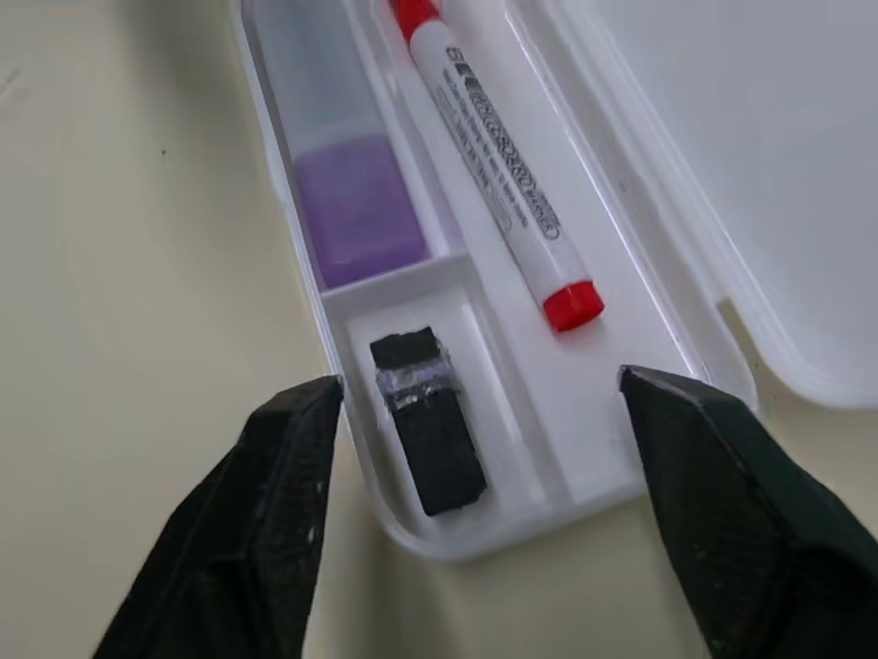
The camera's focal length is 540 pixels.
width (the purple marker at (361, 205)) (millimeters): 27
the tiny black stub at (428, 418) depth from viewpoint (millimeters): 113
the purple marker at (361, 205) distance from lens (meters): 0.140
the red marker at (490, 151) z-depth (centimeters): 13.7
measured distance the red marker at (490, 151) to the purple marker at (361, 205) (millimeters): 36
